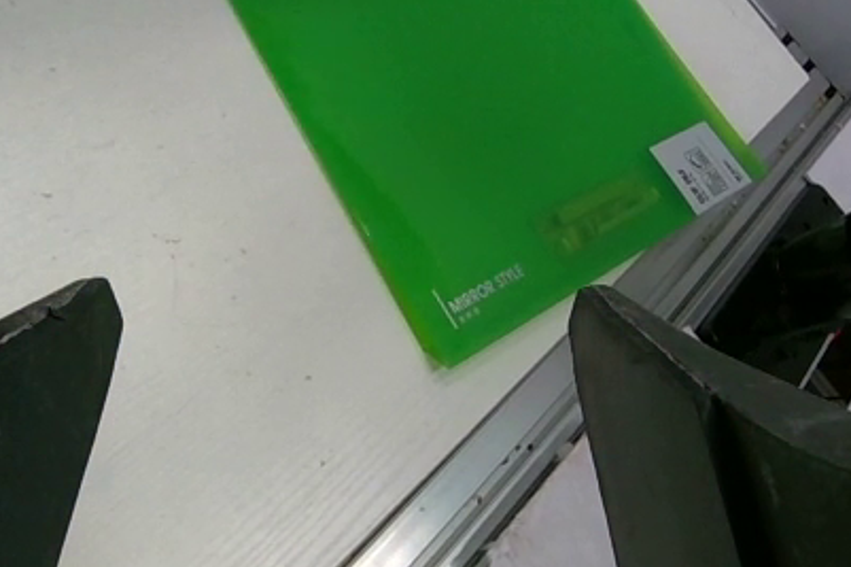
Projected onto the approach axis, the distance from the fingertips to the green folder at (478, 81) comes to 0.296 m.
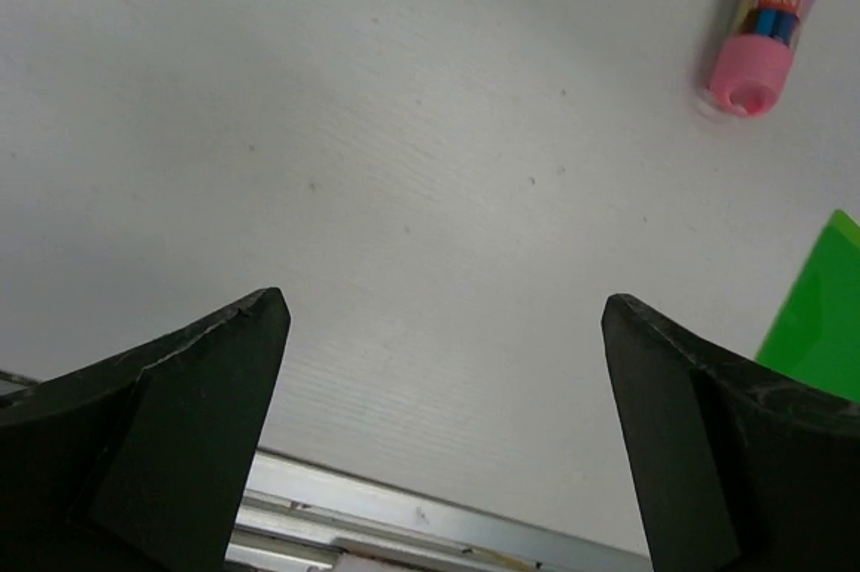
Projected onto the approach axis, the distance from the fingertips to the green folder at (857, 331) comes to 0.138 m.
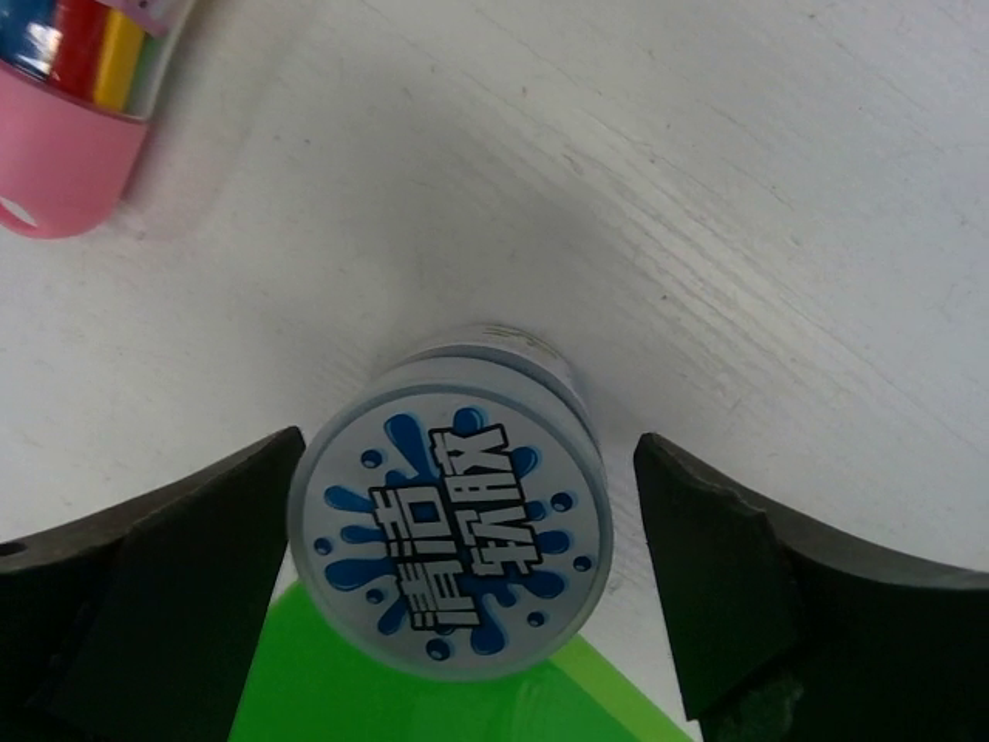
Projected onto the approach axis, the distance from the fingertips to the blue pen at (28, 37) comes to 0.060 m.
